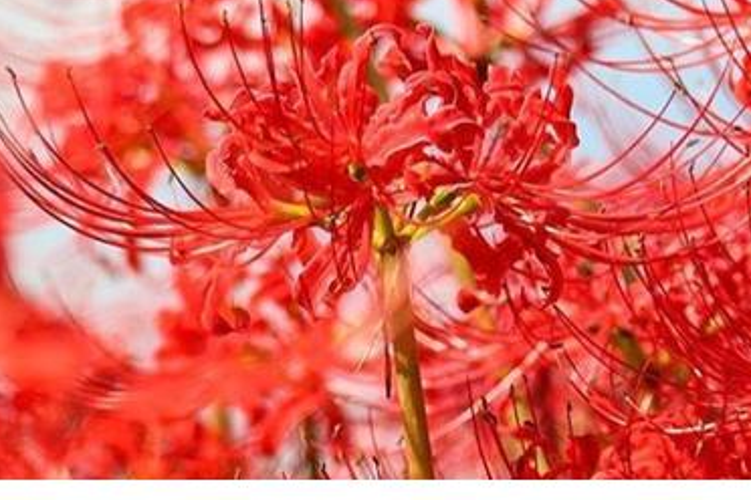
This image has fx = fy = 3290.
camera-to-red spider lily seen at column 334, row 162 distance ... 779 millimeters
